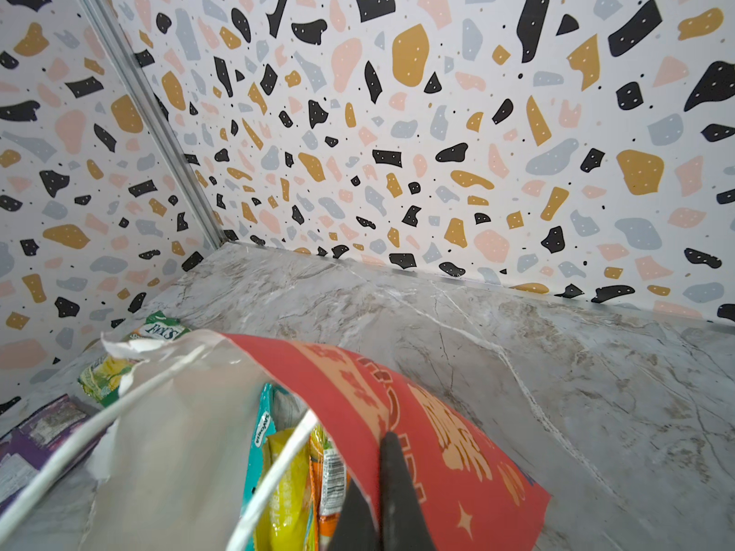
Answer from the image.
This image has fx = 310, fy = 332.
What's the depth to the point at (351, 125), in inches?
20.0 in.
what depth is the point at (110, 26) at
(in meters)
0.590 m.
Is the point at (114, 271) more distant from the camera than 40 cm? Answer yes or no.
Yes.
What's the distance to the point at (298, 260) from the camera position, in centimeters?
69.3 cm.
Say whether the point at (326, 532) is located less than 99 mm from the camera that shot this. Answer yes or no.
No.
